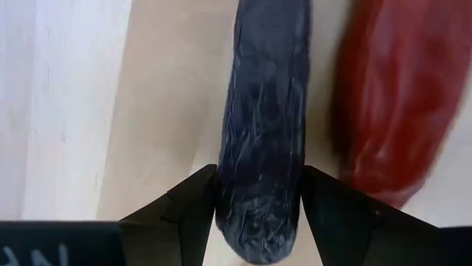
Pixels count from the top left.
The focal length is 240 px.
Query: If this photo were rotated 90 degrees counterclockwise, would the red pepper at pixel (x=398, y=110) end up below or above the dark purple eggplant? Return JSON.
Result: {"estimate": "above"}
Query: To slide the red pepper at pixel (x=398, y=110) until it touches the dark purple eggplant, which way, left or right, must the red pepper at pixel (x=398, y=110) be pushed as seen in the image? Return JSON.
Result: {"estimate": "left"}
